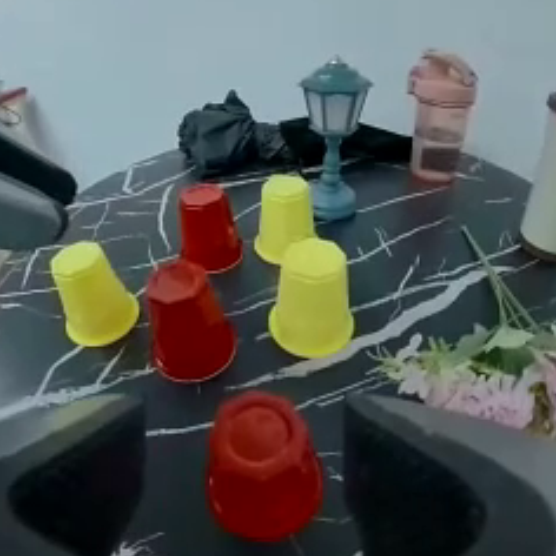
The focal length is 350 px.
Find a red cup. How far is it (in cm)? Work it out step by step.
Location: (189, 319)
Opposite edges: (151, 327), (225, 312)
Span in the image = √((225 - 151)² + (327 - 312)²) = 76 px
Real span ≈ 5.6 cm
Depth = focal length × real span / span in the image = 350 × 5.6 / 76 = 25.8 cm
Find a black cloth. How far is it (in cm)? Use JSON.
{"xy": [232, 128], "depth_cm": 58.5}
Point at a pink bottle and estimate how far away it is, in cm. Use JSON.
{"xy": [444, 118], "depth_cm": 44.9}
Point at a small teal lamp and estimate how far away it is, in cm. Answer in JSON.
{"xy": [335, 133], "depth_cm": 39.1}
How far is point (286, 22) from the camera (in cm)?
71.0
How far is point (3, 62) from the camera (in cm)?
201.8
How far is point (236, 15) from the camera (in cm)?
78.1
